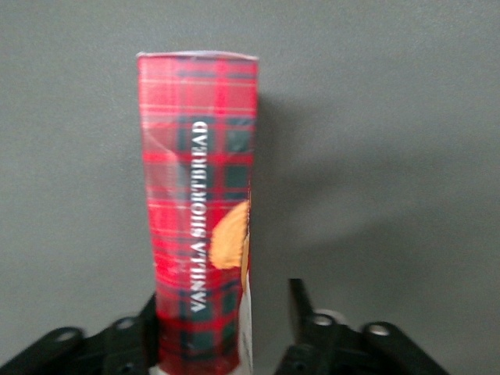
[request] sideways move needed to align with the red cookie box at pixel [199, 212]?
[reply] Left by 0.3 inches.
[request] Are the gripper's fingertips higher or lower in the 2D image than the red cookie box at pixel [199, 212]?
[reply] Lower.
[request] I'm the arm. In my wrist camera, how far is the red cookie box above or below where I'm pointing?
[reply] Up by 2.1 inches.
